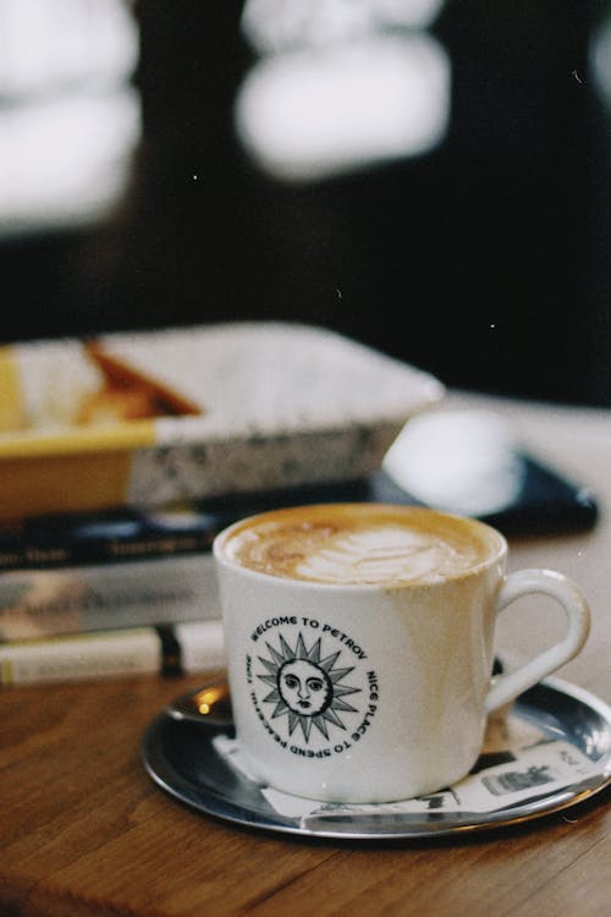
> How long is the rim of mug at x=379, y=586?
about 3.5 inches
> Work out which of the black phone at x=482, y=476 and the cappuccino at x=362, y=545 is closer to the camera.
the cappuccino
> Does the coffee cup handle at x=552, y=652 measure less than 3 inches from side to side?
yes
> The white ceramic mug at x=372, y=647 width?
about 3.4 inches
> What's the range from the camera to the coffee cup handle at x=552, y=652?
about 19.6 inches
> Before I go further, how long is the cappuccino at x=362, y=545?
about 3.4 inches
